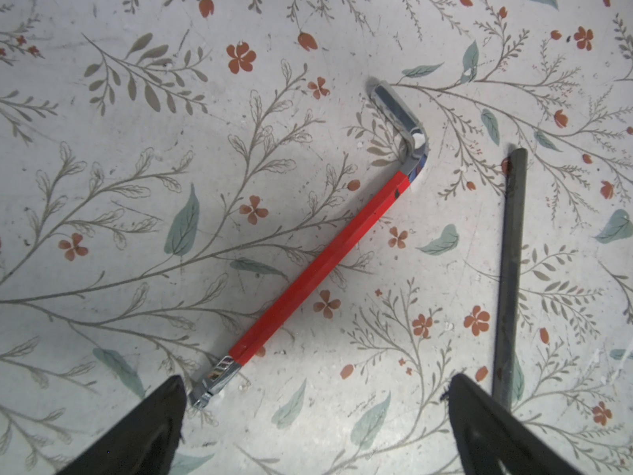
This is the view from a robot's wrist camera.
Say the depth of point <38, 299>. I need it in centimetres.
12.6 centimetres
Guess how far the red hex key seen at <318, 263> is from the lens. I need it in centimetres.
14.0 centimetres
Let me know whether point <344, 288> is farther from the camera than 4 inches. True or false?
true
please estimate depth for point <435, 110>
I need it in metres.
0.166 metres
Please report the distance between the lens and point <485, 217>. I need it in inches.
6.6 inches
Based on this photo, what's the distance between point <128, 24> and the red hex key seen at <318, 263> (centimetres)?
15.3 centimetres
